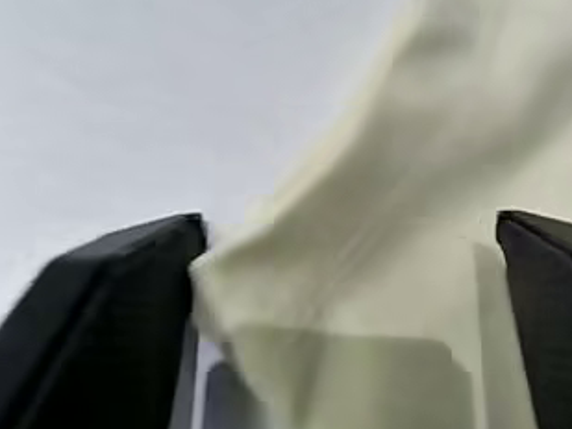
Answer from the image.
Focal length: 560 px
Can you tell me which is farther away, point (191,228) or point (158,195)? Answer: point (158,195)
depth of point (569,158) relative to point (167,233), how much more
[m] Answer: 0.039m
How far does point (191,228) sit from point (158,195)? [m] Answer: 0.023m
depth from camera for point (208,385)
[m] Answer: 0.095m
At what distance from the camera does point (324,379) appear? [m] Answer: 0.095m
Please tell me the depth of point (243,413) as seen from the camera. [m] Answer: 0.094m
